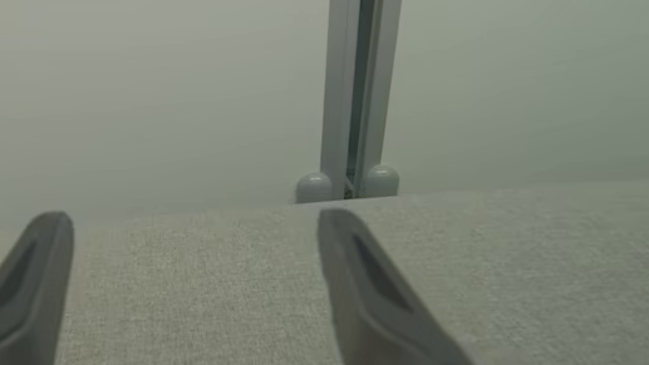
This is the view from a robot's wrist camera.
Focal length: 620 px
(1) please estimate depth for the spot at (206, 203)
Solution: 67.9 centimetres
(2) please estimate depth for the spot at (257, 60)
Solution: 61.9 centimetres
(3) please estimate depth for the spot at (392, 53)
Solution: 66.2 centimetres
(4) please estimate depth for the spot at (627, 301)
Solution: 31.3 centimetres
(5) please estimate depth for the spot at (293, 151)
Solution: 67.6 centimetres
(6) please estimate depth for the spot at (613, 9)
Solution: 68.5 centimetres
